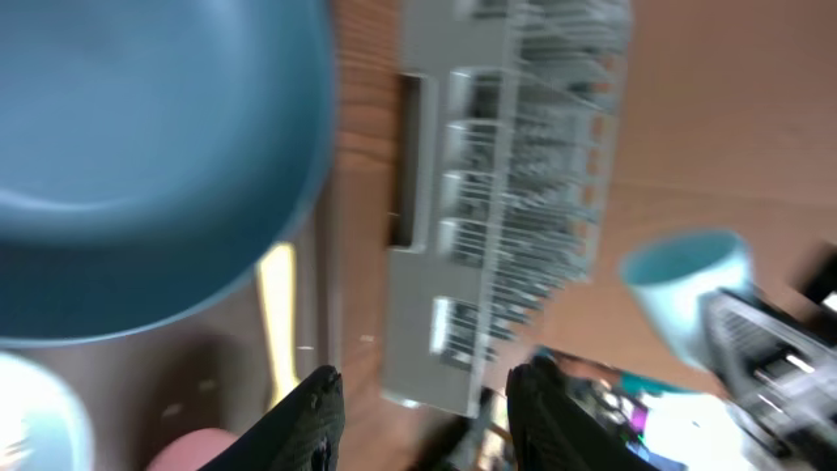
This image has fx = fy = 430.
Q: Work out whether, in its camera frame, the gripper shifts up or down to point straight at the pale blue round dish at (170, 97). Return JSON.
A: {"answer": "up"}
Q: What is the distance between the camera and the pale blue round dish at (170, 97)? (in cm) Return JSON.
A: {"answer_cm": 20.8}
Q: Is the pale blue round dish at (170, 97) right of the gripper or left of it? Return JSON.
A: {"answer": "left"}
